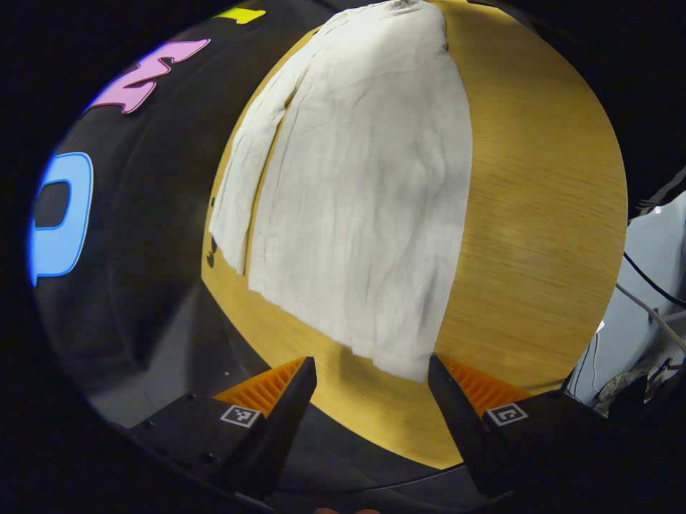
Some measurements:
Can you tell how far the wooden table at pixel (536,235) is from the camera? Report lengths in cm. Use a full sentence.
Measured from the camera, the wooden table at pixel (536,235) is 9.4cm away.
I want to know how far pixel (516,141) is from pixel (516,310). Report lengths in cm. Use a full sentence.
distance from pixel (516,141) to pixel (516,310) is roughly 12.1cm
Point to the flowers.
I'd need a view that shows the flowers, and this one doesn't.
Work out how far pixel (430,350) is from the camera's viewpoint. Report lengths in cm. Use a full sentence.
The photo places pixel (430,350) at a depth of 13.6cm.
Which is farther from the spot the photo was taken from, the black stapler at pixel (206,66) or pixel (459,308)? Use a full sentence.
This image doesn't seem to have a black stapler in it.
